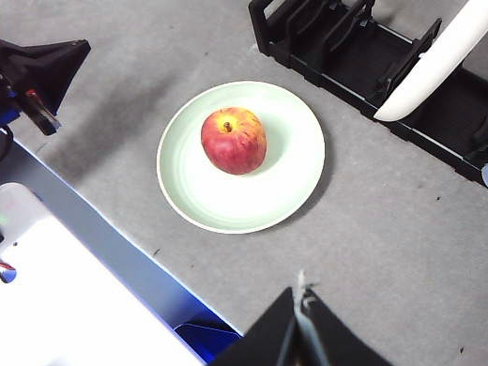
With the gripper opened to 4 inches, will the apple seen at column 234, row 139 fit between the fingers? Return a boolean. True
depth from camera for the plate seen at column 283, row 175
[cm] 49.8 centimeters.
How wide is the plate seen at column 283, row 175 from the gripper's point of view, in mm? 196 millimeters.
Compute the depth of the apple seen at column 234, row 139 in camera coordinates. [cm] 45.0 centimeters.
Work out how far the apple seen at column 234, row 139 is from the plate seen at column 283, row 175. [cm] 7.8 centimeters.
